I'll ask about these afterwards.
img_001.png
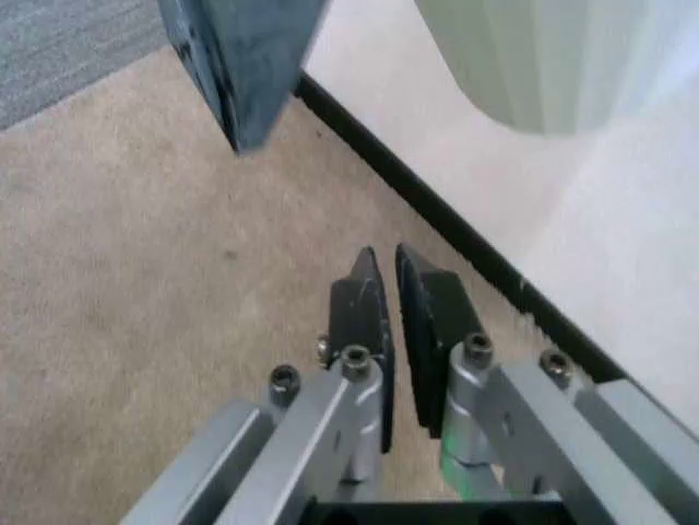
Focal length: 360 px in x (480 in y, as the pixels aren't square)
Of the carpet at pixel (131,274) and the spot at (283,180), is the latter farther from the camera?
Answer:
Yep
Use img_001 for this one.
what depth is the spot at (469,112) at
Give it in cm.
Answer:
Approx. 56.3 centimetres
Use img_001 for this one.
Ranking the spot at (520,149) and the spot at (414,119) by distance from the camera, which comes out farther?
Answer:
The spot at (414,119)
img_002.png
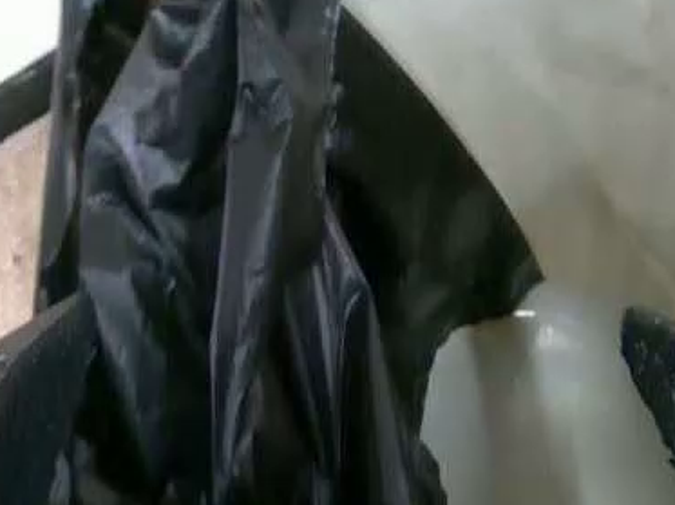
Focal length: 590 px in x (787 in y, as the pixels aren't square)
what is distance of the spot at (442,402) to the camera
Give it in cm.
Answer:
Approx. 41.7 centimetres
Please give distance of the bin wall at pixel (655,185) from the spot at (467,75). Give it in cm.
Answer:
Approx. 8.0 centimetres
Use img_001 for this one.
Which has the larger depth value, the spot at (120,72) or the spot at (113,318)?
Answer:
The spot at (120,72)
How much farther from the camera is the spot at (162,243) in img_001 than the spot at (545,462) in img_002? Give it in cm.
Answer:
16.5 centimetres
